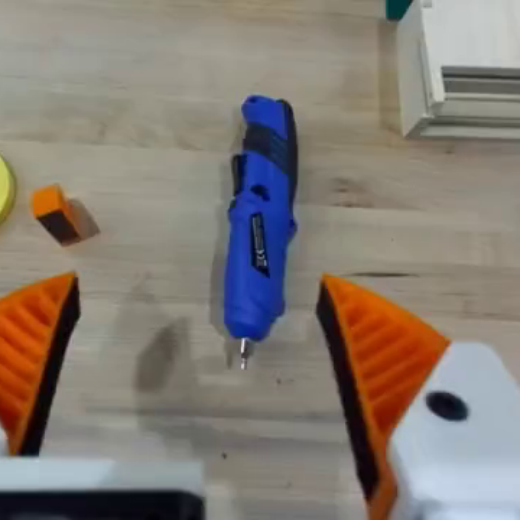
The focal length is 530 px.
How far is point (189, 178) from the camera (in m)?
0.461
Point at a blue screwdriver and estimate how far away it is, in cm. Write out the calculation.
Location: (262, 224)
Endpoints: (255, 345), (269, 98)
Size in pixels = sqrt((269 - 255)^2 + (345 - 98)^2) = 247 px
Actual size: about 20.3 cm
Distance = focal length * actual size / size in pixels = 530 * 20.3 / 247 = 43.6 cm
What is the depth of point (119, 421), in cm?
41.7
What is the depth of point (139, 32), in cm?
49.3
